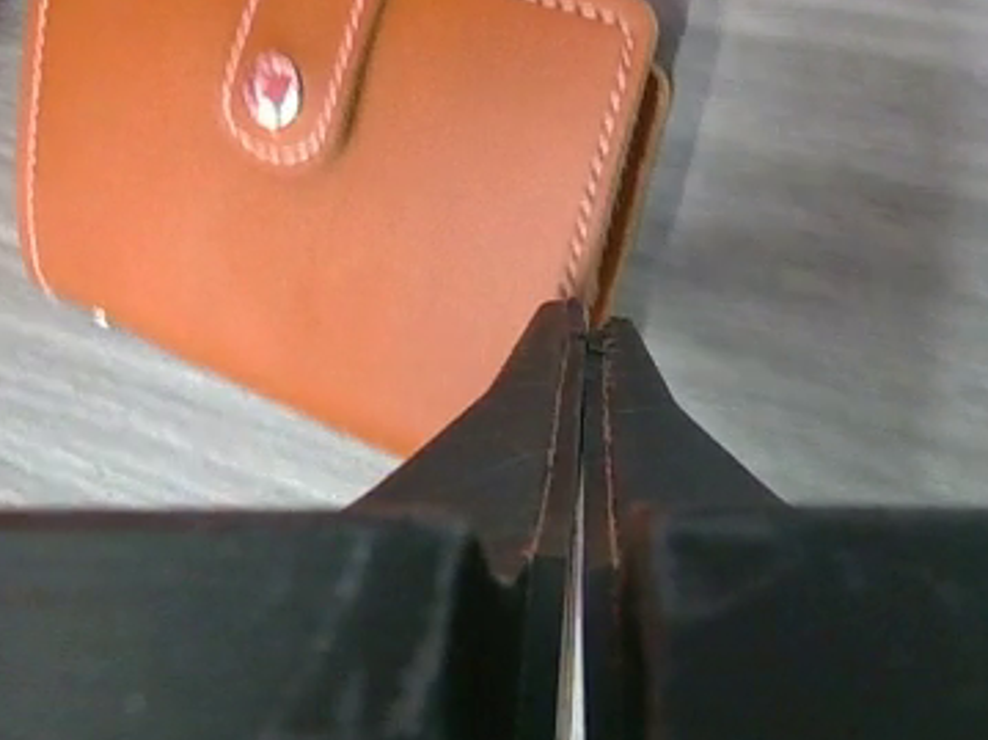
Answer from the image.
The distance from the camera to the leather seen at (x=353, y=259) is 16.1 cm.
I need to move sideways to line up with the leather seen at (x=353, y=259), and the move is 3.5 cm left.
